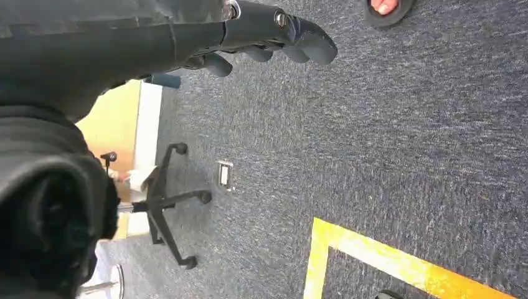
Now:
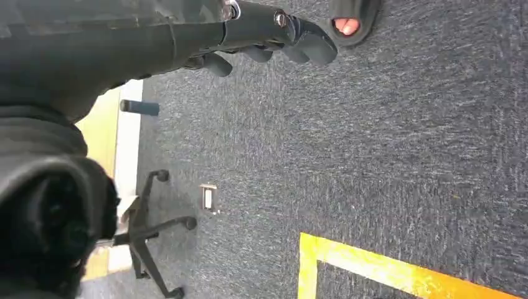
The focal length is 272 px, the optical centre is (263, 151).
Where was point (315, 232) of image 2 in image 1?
[329, 218]
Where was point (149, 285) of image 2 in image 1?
[165, 251]
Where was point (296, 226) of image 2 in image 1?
[310, 210]
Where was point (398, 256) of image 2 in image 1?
[413, 252]
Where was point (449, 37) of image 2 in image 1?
[501, 22]
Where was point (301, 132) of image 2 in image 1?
[323, 116]
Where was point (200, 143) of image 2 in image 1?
[220, 119]
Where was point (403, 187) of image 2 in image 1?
[426, 183]
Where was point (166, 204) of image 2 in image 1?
[183, 177]
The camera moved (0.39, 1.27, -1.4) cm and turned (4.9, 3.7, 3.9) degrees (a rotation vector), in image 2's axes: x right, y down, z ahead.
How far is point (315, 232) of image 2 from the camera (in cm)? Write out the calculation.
Match in image 1: (329, 218)
Lens distortion: small
Without the rotation = (329, 218) rotated by (-4.9, -3.7, -3.9) degrees = (317, 238)
Disparity in y = 238 - 232 = 6 px, too small to triangulate
Depth by eye ~ 73.8 cm
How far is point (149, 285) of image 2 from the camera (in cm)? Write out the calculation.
Match in image 1: (165, 251)
Lens distortion: small
Without the rotation = (165, 251) rotated by (-4.9, -3.7, -3.9) degrees = (149, 289)
Disparity in y = 289 - 285 = 4 px, too small to triangulate
Depth by eye ~ 156.9 cm
